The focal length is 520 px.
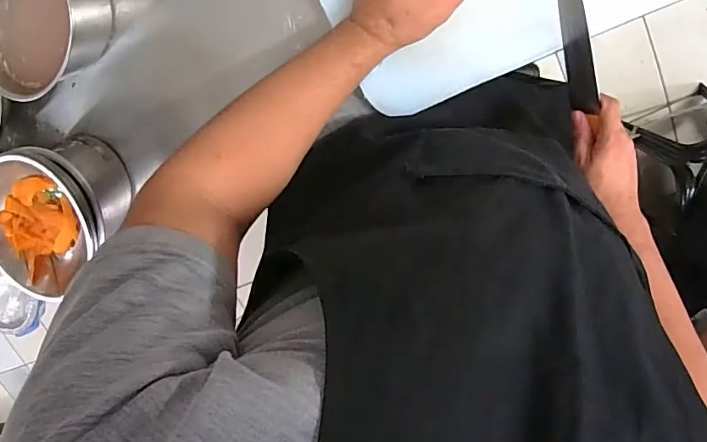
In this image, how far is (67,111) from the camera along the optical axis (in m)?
0.580

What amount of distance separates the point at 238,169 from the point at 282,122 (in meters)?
0.061

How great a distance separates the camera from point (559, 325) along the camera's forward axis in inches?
10.41

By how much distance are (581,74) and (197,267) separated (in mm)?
423

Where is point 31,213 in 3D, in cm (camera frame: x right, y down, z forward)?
(-36.2, 0.1, 50.1)

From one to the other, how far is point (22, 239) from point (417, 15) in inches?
19.27

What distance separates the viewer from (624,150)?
49.1cm

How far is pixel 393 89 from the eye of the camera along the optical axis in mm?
531

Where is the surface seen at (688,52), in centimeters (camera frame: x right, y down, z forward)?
(92.3, -45.3, 116.8)

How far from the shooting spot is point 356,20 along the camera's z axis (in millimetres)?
453

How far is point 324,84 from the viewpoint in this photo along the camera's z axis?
436mm

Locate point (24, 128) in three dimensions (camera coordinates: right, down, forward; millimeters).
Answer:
(-440, -107, 582)

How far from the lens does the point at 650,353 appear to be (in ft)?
0.939

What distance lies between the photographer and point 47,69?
466 mm

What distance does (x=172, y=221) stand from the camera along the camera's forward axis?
1.113 feet
